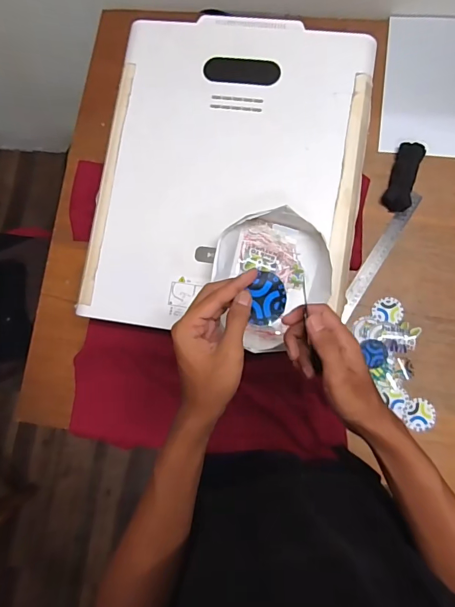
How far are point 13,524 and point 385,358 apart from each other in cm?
149.0

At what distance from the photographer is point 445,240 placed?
2.411 feet

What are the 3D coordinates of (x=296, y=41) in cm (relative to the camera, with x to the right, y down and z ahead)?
(11.0, -41.6, 62.9)

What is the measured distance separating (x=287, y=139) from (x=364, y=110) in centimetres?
12.5

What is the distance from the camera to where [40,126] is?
5.886ft

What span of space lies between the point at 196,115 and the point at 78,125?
1.189 feet

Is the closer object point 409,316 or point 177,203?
point 177,203

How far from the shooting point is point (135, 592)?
0.364 metres

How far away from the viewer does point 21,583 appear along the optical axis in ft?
4.716

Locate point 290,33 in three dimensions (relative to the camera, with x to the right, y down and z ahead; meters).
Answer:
(0.100, -0.432, 0.634)

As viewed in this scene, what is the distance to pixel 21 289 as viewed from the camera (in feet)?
3.375

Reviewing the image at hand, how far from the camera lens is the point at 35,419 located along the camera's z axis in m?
0.785

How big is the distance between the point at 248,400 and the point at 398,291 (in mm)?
344

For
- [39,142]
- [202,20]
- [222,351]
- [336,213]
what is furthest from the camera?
[39,142]

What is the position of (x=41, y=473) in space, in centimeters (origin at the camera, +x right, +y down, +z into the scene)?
(-72.2, 66.0, 153.9)

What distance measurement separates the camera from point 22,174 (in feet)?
5.842

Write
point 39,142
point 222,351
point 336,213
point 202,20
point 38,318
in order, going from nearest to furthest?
point 222,351 < point 336,213 < point 202,20 < point 38,318 < point 39,142

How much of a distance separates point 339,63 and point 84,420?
29.57 inches

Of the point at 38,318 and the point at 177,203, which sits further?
the point at 38,318

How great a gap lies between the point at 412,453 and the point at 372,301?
1.292ft

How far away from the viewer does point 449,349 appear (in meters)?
0.715

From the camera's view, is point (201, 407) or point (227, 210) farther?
point (227, 210)

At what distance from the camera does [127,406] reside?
28.84 inches
